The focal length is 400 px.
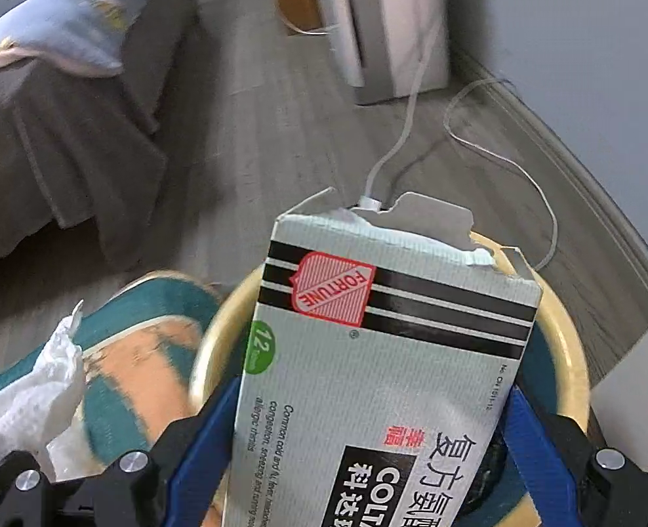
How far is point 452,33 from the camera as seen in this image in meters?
0.84

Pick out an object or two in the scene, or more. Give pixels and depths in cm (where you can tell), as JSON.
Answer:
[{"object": "grey torn-open medicine box", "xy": [378, 407], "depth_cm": 9.4}, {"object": "paper towel", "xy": [23, 407]}, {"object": "bin", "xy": [565, 355], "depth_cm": 21.3}]

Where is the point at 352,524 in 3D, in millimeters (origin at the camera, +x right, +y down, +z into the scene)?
(6, 75, 99)

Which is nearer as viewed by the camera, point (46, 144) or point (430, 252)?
point (430, 252)

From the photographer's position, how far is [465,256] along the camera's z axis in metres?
0.09

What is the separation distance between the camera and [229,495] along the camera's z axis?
0.10m

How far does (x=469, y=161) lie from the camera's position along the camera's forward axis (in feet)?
2.31

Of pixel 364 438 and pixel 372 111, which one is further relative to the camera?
pixel 372 111

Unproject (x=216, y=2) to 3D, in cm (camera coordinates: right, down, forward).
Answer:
(-72.5, -164.2, 210.4)

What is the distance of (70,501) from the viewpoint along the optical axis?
0.204 feet

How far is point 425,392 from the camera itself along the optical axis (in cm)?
9.3

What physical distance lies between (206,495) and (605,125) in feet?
2.02

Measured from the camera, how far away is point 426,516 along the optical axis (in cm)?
9.8

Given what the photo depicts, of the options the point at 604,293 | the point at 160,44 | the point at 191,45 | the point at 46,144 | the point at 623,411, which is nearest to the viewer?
the point at 623,411

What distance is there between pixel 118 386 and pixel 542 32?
0.74 metres

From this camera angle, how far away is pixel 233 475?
9.8cm

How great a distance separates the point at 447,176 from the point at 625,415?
1.658 feet

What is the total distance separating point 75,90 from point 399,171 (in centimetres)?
63.3
